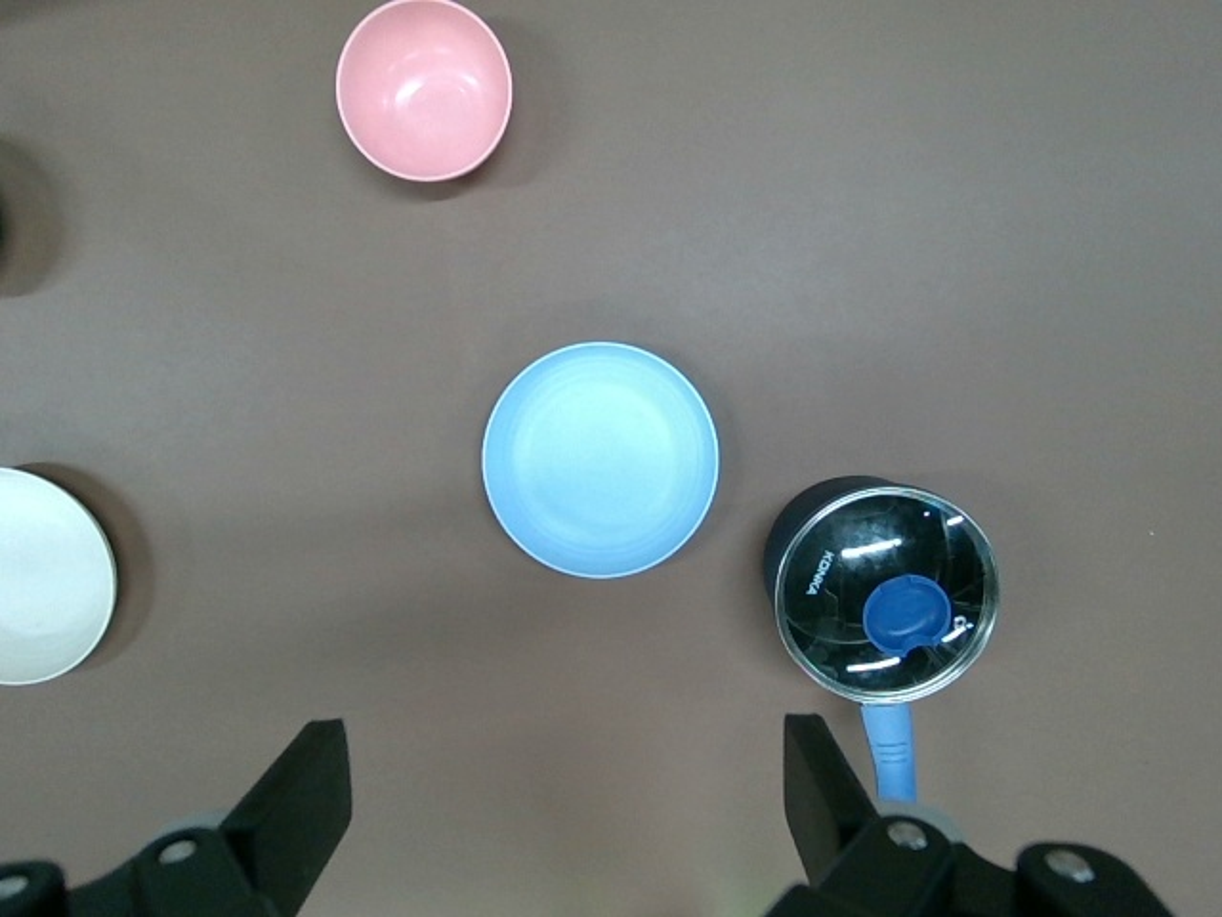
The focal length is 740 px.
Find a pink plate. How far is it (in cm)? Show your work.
Location: (422, 77)
Edges: (337, 90), (510, 90)
Apparent size = 510 − 337 = 173 px
Physical size ≈ 13.6 cm
Distance from the camera = focal length × physical size ÷ apparent size = 740 × 13.6 ÷ 173 = 58.2 cm
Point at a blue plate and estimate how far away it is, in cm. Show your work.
Location: (600, 440)
Edges: (600, 342), (600, 577)
Apparent size = 577 − 342 = 235 px
Physical size ≈ 20.0 cm
Distance from the camera = focal length × physical size ÷ apparent size = 740 × 20.0 ÷ 235 = 63.0 cm
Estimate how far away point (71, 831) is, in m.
0.70
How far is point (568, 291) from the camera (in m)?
0.63
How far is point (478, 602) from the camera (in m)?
0.67
